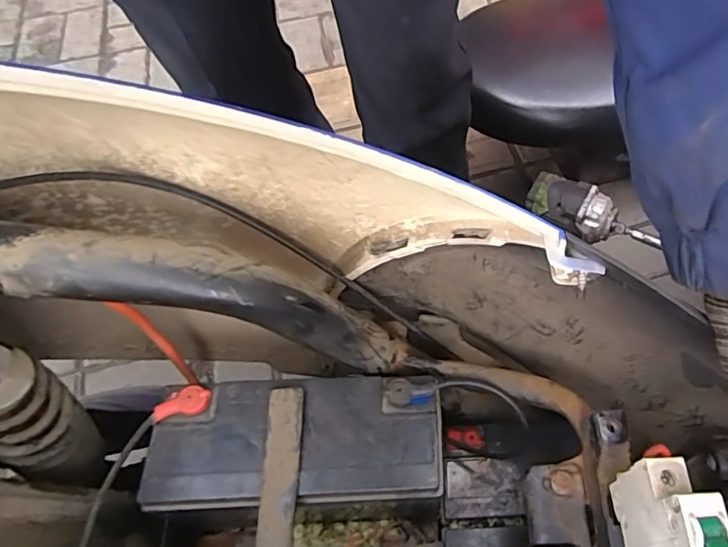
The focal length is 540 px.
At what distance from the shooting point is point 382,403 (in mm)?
345

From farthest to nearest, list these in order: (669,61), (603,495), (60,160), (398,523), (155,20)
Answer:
1. (155,20)
2. (398,523)
3. (60,160)
4. (603,495)
5. (669,61)

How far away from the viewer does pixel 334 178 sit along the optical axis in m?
0.308

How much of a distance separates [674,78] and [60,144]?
0.300 meters

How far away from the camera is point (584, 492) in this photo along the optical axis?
0.944ft

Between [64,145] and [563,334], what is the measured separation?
30.3 centimetres

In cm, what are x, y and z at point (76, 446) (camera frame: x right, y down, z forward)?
(-19.4, 12.1, 41.9)

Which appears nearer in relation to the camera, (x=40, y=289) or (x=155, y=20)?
(x=40, y=289)

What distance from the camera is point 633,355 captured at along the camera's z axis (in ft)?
0.973

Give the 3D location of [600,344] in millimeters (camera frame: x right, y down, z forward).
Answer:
(148, 44, 312)

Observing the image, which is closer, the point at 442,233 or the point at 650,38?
the point at 650,38

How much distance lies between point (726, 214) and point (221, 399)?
0.304m

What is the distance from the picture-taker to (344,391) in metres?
0.352

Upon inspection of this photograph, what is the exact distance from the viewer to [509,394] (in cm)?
33.0

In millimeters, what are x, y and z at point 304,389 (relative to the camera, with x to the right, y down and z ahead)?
(-34, 74, 354)

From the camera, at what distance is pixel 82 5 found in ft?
5.299

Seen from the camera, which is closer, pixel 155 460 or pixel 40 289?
pixel 40 289

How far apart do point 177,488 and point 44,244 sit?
0.511 feet

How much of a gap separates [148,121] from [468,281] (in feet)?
0.655

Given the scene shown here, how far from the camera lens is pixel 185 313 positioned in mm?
468

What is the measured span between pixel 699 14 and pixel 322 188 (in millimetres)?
210

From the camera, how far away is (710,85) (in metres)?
0.173

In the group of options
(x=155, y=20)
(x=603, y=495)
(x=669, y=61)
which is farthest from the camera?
(x=155, y=20)
